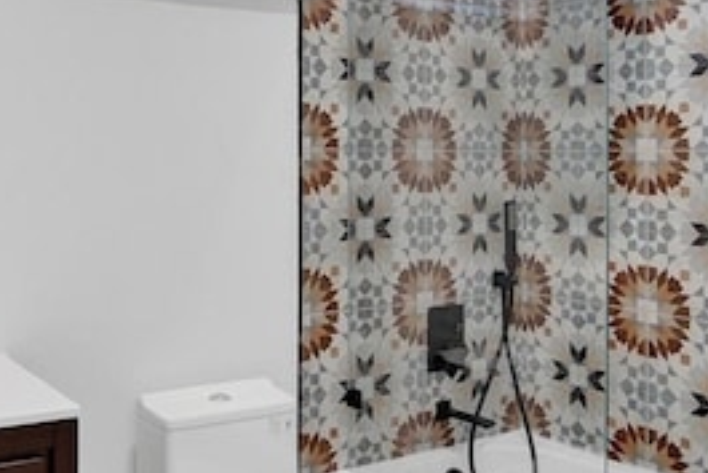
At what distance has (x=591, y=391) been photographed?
8.29 feet

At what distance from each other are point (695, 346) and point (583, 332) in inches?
10.6

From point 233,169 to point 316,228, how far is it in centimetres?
30

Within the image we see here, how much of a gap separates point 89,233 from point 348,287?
0.76 metres

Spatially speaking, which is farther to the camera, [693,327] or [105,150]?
[693,327]

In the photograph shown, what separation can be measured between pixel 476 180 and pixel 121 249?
92cm

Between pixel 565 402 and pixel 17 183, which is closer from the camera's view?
pixel 17 183

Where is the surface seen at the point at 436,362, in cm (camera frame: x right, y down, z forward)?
(20, 32, 243)

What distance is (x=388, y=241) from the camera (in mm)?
2478

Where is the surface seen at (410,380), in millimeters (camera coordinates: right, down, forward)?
(138, 378, 2468)

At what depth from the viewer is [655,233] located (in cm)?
256

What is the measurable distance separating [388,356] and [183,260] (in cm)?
63

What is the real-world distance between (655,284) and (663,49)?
0.62 m

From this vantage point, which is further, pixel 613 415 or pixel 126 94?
pixel 613 415

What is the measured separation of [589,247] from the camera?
235 cm

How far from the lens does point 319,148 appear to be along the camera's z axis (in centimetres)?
246

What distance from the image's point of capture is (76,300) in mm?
2066

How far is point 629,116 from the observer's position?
260 centimetres

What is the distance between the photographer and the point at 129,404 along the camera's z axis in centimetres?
216

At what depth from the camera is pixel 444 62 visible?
2.38 m

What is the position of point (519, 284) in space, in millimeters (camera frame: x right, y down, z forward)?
(414, 121, 2440)
